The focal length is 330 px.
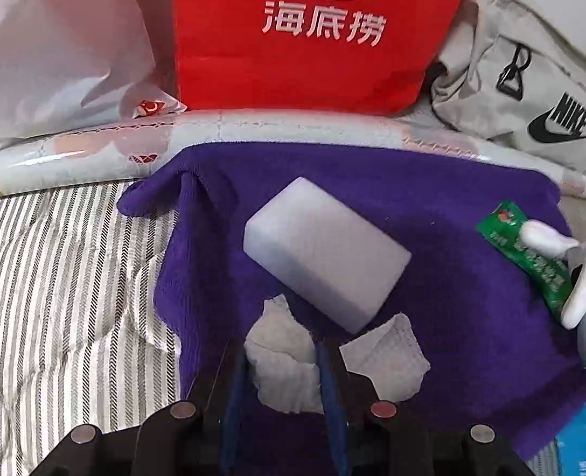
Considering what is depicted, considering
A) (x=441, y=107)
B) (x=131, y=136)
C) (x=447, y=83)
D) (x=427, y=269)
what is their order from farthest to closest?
1. (x=441, y=107)
2. (x=447, y=83)
3. (x=427, y=269)
4. (x=131, y=136)

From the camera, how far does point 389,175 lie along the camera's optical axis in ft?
0.74

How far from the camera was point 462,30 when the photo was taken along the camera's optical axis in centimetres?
25.8

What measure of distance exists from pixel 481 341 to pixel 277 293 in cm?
14.0

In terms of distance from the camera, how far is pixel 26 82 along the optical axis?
139 mm

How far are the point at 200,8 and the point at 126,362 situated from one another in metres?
0.24

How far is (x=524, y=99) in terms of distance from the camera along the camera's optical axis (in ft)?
0.86

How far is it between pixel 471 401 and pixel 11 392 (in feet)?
0.89

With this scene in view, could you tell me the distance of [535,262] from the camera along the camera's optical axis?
226 millimetres

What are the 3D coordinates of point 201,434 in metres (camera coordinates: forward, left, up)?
(0.067, 0.022, -0.047)

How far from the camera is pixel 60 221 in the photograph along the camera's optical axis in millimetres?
186

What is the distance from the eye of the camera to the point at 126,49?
0.19m

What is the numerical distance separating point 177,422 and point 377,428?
0.157 feet

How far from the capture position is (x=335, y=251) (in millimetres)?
168

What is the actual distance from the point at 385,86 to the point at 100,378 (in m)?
0.31

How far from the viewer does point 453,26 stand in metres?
0.26

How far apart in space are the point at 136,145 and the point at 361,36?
0.19m

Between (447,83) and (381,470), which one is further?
(447,83)

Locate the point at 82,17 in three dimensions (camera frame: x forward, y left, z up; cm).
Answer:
(14.0, 12.7, 14.1)

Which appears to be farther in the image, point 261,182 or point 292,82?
point 292,82

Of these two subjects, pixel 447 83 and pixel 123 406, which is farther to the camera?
pixel 447 83

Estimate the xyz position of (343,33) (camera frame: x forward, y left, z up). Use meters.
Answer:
(0.224, -0.041, 0.163)

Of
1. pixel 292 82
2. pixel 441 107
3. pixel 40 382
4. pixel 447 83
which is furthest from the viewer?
pixel 441 107
